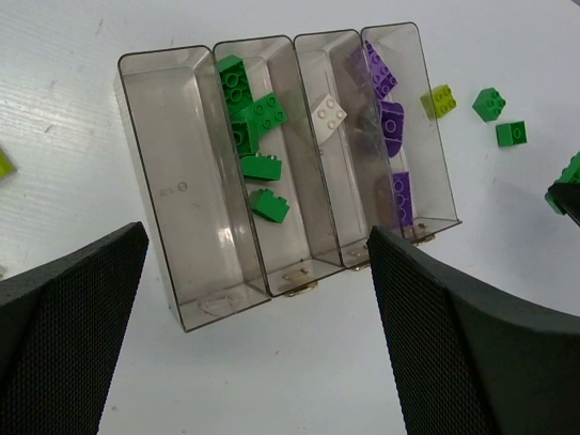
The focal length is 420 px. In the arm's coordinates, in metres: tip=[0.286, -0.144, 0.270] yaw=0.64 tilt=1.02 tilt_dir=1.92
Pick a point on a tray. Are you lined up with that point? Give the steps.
Tray: pixel (172, 201)
Spot straight below the gripper: (150, 219)
Error right in the picture ≈ 0.021 m
Error up in the picture ≈ 0.017 m
Picture right, in the arm's axes = (cos(yaw), sin(yaw)) = (cos(0.64), sin(0.64)) = (0.802, 0.597)
Picture up, in the arm's axes = (-sin(yaw), cos(yaw)) = (-0.597, 0.802)
Move = error right × picture right + error up × picture up = 0.021 × (0.802, 0.597) + 0.017 × (-0.597, 0.802) = (0.007, 0.026) m
New position = tip + move = (0.286, -0.144) + (0.007, 0.026) = (0.293, -0.118) m
Length of the move = √(0.007² + 0.026²) = 0.027 m
Lined up (within 0.02 m)? 0.027 ≥ 0.02, so no
